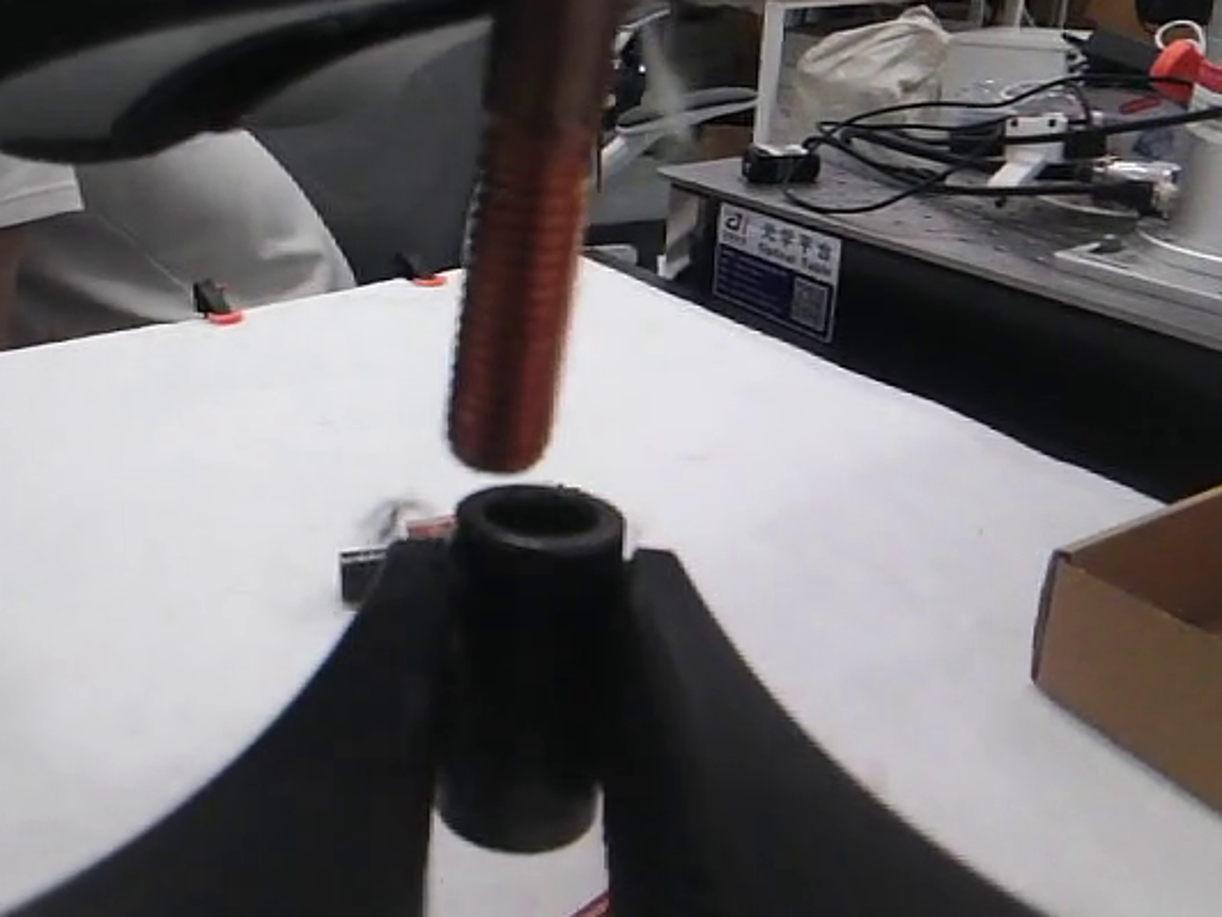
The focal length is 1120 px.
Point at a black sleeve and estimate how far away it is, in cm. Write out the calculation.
Location: (529, 665)
Edges: (526, 854), (539, 486)
Size in pixels = sqrt((539 - 526)^2 + (854 - 486)^2) = 368 px
True size ≈ 3.5 cm
Distance = focal length * true size / size in pixels = 1120 * 3.5 / 368 = 10.7 cm
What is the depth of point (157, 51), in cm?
11.3
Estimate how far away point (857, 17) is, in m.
3.485
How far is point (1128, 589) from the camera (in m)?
0.371
